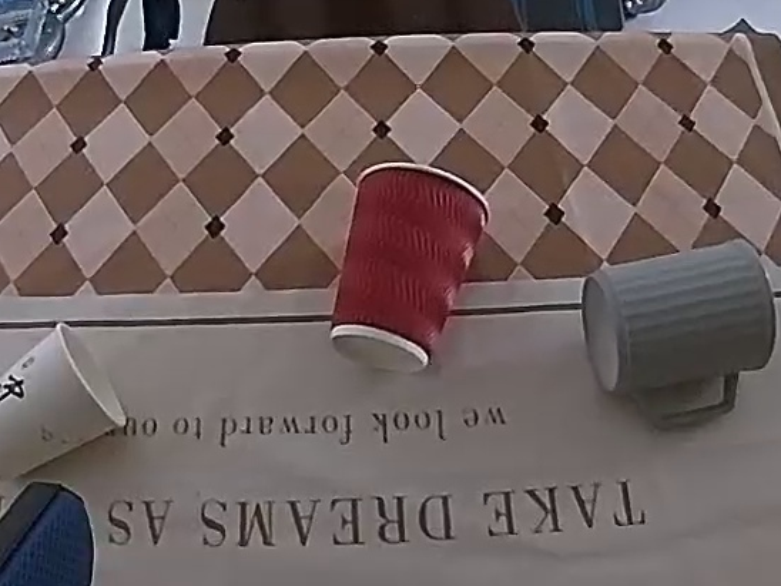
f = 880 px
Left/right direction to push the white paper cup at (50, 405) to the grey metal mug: right.
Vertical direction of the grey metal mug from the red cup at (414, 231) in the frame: down
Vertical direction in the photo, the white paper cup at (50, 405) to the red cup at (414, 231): up.
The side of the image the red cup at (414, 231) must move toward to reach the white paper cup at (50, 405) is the left.
